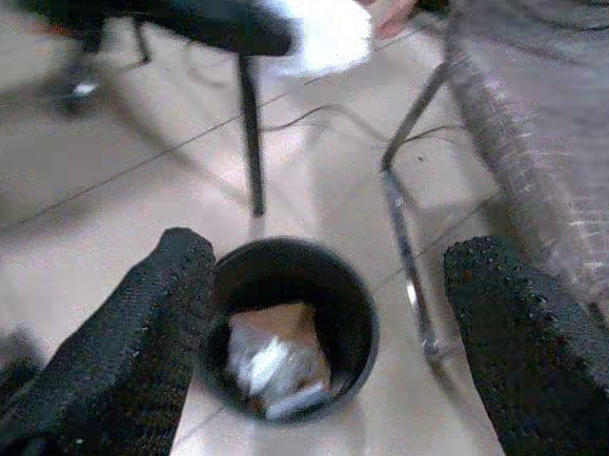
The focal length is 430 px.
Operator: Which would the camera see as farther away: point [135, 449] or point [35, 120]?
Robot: point [35, 120]
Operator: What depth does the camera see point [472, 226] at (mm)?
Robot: 895 millimetres
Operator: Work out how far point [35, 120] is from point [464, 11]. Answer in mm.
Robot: 899 millimetres
